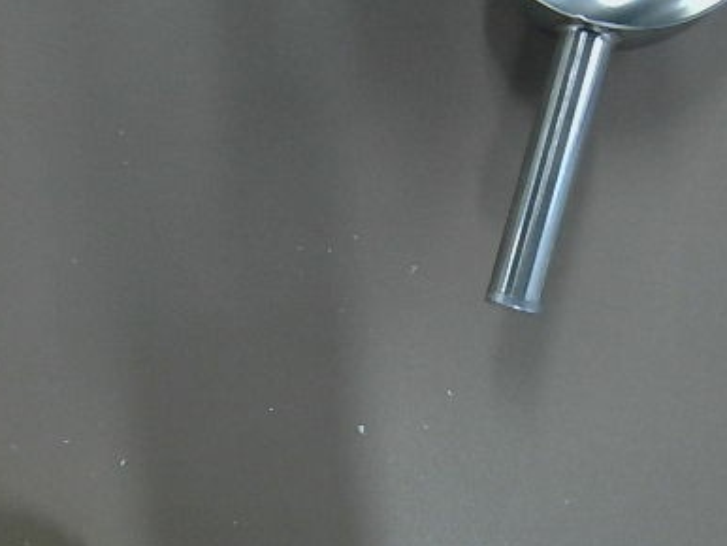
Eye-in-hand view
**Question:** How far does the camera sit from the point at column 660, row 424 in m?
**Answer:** 0.330 m

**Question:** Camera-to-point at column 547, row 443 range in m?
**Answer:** 0.334 m

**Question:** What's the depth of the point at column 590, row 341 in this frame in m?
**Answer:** 0.331 m

